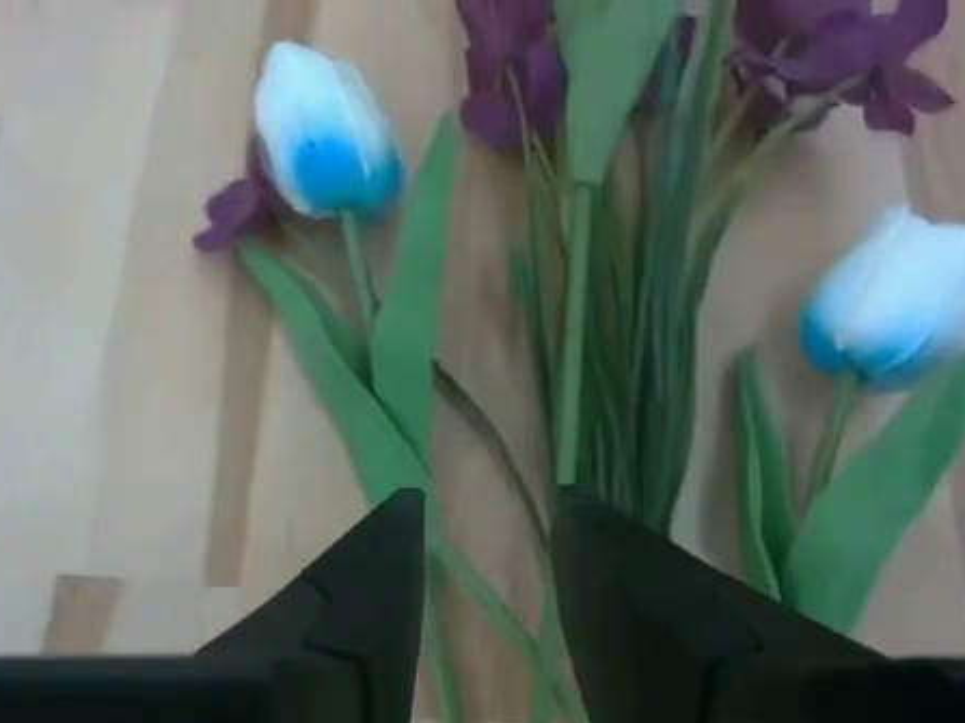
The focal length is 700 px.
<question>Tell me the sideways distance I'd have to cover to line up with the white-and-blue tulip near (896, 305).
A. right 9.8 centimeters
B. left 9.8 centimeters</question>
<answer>A</answer>
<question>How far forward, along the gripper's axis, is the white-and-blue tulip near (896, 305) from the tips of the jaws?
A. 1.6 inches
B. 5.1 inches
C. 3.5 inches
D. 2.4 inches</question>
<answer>D</answer>
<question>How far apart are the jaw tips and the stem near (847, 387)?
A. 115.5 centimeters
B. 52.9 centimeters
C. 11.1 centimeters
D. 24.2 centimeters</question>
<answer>C</answer>
